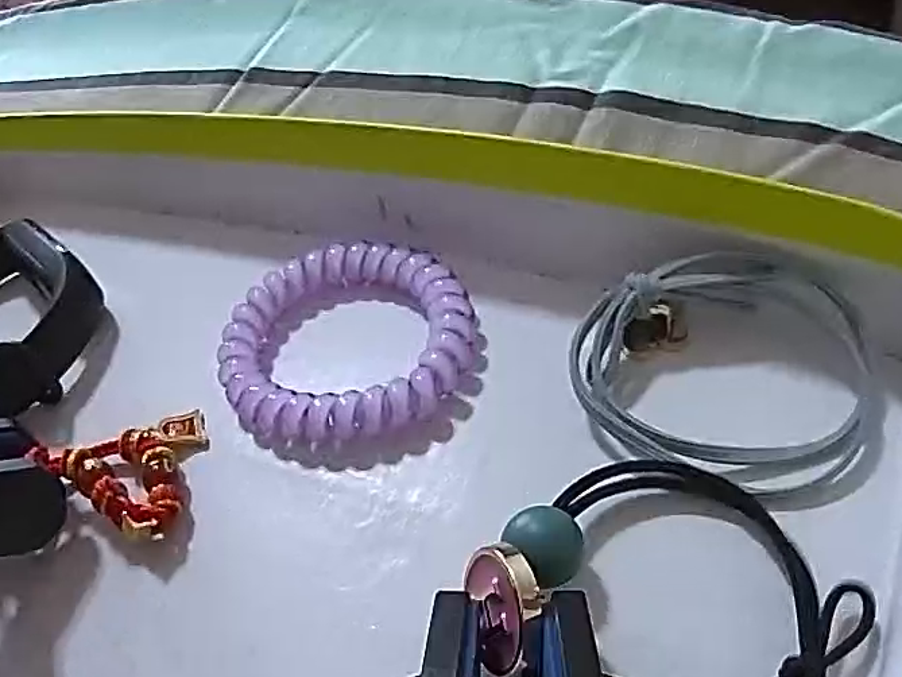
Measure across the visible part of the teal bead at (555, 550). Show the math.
Actual size ≈ 1.3 cm
Endpoints: (520, 511), (576, 573)
Apparent size = sqrt((576 - 520)^2 + (573 - 511)^2) = 84 px
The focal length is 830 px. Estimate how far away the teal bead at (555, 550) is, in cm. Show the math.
Distance from the camera = focal length * actual size / apparent size = 830 * 1.3 / 84 = 12.8 cm
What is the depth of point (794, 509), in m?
0.14
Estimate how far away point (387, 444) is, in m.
0.16
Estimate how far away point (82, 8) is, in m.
0.30
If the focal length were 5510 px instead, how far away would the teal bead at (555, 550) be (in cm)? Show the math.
Distance from the camera = focal length * actual size / apparent size = 5510 * 1.3 / 84 = 85.3 cm
